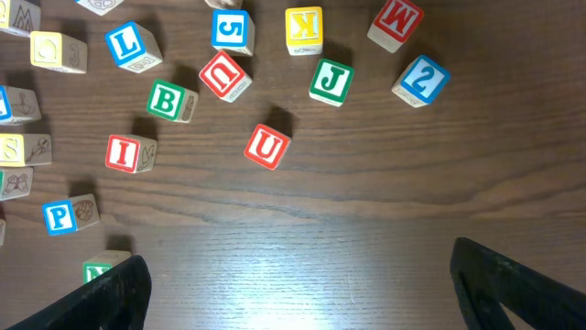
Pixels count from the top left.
From the wrist camera view, how far is the yellowish cube at (304, 18) from the fingertips? Tell me briefly. Answer: 21.1 centimetres from the fingertips.
what's the side-to-side gap from the fingers to the green cube at (332, 78)
Tell me briefly. Answer: Close to 3.4 centimetres right.
How far ahead, along the approach direction, is the green cube at (332, 78) from the gripper fingers? Answer in a sentence. Answer: I'd say 17.8 centimetres.
In its own camera frame, must the tool tip rise or drop to point straight at the green cube at (332, 78)? Answer in a sentence. Answer: Nudge it up.
